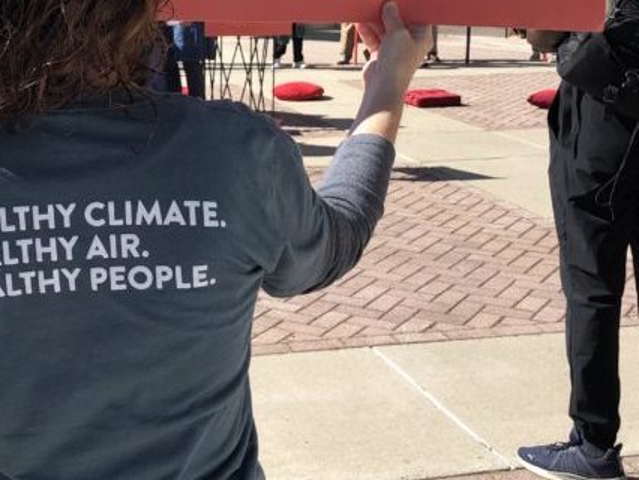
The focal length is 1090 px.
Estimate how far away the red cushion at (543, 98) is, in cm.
1123.4
